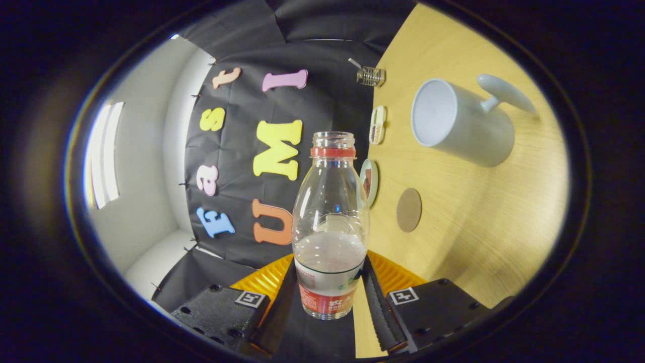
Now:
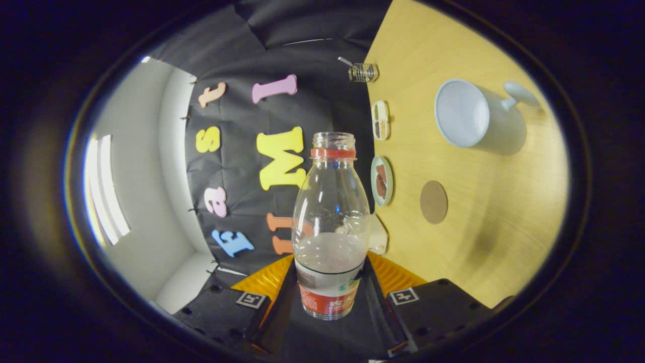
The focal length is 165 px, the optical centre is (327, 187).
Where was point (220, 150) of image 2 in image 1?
[221, 131]
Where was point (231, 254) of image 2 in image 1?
[211, 234]
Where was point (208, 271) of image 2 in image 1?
[186, 249]
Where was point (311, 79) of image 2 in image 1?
[321, 76]
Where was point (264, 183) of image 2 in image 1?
[256, 169]
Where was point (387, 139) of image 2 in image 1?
[379, 144]
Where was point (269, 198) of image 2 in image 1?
[258, 184]
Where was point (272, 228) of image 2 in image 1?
[256, 214]
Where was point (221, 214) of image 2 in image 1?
[210, 192]
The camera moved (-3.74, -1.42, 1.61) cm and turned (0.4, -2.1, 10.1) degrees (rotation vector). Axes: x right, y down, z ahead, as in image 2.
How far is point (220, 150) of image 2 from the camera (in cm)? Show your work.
Match in image 1: (221, 131)
Lens distortion: too large to triangulate
Estimated depth ≈ 92.1 cm
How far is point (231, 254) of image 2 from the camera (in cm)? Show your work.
Match in image 1: (211, 234)
Lens distortion: too large to triangulate
Estimated depth ≈ 112.8 cm
